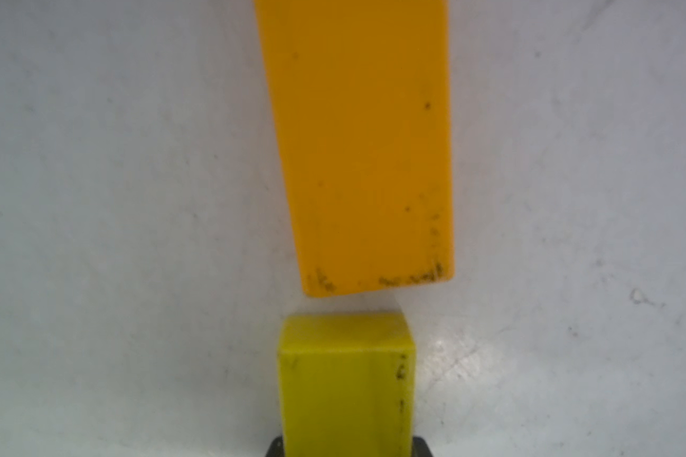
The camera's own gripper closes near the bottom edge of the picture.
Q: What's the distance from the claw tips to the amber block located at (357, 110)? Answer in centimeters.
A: ~8.2 cm
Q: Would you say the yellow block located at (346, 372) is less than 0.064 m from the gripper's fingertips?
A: yes
